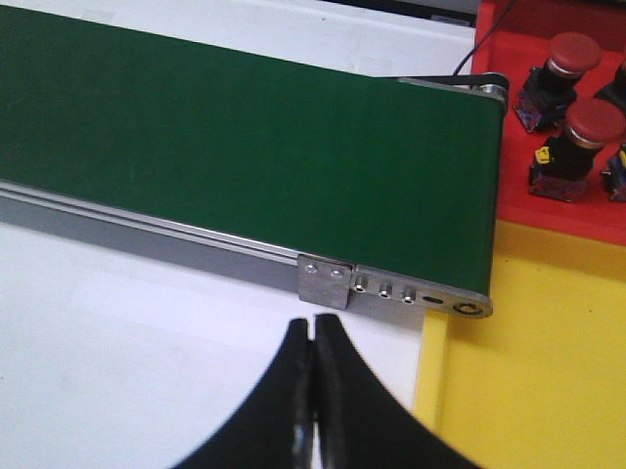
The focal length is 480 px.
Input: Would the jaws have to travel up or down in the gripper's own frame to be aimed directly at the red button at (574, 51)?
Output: Up.
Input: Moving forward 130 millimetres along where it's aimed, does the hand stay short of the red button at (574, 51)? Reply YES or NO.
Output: YES.
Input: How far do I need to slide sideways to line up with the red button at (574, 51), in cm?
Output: Right: 18.9 centimetres.
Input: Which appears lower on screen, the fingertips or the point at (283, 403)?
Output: The point at (283, 403).
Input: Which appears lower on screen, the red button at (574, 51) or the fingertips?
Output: The fingertips.
